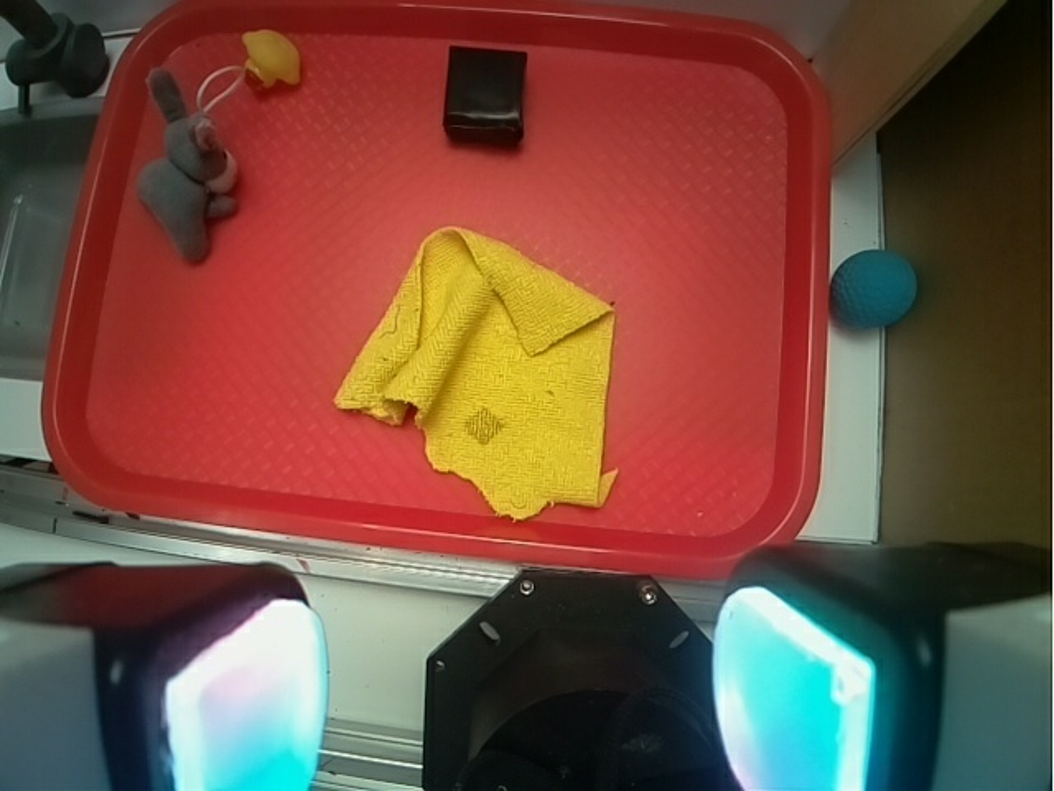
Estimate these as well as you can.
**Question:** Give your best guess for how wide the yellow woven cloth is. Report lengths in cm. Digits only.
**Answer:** 13.5

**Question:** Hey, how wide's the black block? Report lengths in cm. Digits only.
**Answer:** 4.2

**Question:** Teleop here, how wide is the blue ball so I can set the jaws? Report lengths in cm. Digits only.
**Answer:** 4.4

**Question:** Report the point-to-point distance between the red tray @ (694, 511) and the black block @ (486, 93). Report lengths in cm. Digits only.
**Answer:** 25.4

